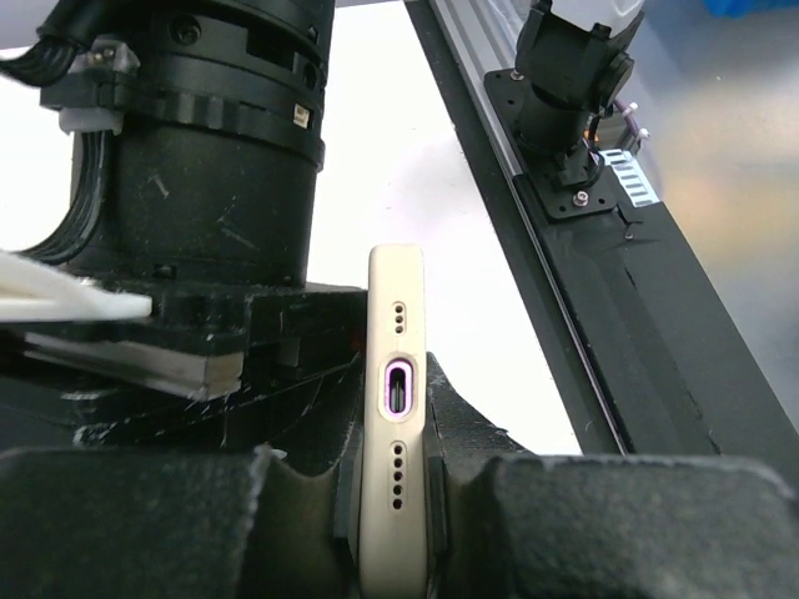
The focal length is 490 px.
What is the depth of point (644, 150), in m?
0.51
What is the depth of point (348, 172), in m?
0.48
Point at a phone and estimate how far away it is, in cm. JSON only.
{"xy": [392, 533], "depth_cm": 8.6}
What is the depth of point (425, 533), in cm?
8.5
